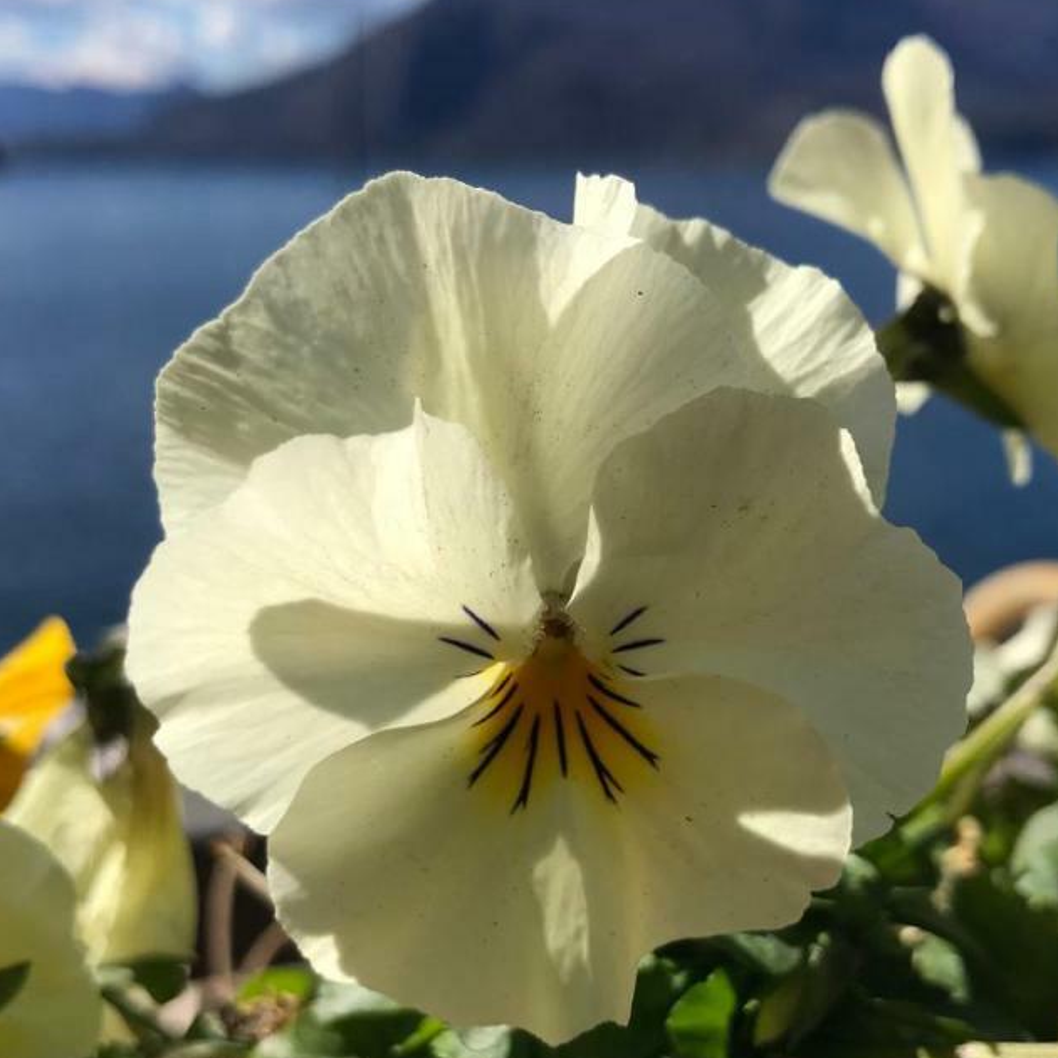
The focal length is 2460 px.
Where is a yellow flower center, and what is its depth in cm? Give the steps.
Pixel: (556, 707)
Opposite edges: (466, 748), (662, 640)
Apparent size = √((662 - 466)² + (748 - 640)²) = 224 px
Physical size ≈ 1.6 cm
Distance from the camera = focal length · physical size / apparent size = 2460 · 1.6 / 224 = 17.6 cm
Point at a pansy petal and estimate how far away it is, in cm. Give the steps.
Pixel: (444, 348)
Opposite edges: (160, 378), (741, 324)
Apparent size = √((741 - 160)² + (378 - 324)²) = 584 px
Physical size ≈ 4.1 cm
Distance from the camera = focal length · physical size / apparent size = 2460 · 4.1 / 584 = 17.3 cm
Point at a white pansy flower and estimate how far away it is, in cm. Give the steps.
Pixel: (526, 608)
Opposite edges: (254, 282), (793, 917)
Apparent size = √((793 - 254)² + (917 - 282)²) = 833 px
Physical size ≈ 5.8 cm
Distance from the camera = focal length · physical size / apparent size = 2460 · 5.8 / 833 = 17.1 cm
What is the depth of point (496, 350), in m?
0.175
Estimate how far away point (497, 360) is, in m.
0.175
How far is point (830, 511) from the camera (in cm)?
16.6
